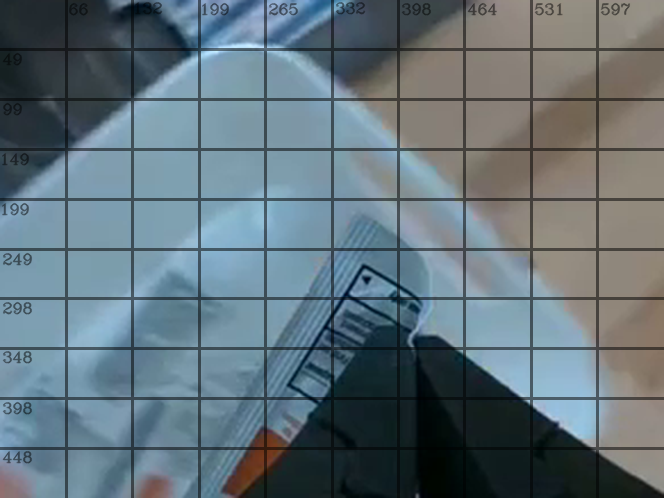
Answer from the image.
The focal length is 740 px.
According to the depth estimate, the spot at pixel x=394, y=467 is 67 millimetres from the camera.
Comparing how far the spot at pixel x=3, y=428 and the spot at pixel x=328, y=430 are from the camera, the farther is the spot at pixel x=3, y=428.
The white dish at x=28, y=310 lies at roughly 225 millimetres from the camera.
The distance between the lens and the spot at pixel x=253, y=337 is 246 millimetres.
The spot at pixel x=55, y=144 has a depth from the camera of 273 millimetres.
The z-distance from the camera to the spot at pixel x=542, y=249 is 257 millimetres.
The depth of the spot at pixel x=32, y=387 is 246 millimetres.
